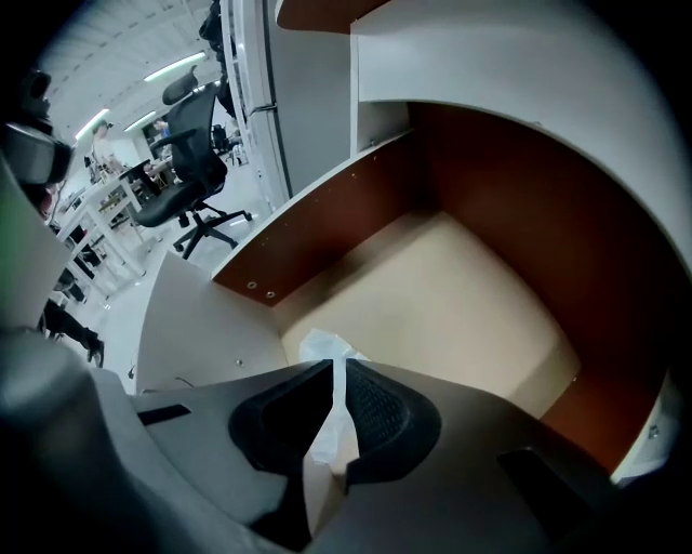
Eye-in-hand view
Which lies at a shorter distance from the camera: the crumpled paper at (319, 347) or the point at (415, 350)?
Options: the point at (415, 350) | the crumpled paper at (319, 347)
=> the point at (415, 350)
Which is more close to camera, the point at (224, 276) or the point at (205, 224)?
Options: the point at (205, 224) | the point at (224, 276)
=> the point at (224, 276)
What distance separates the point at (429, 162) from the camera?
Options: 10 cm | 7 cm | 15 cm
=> 15 cm
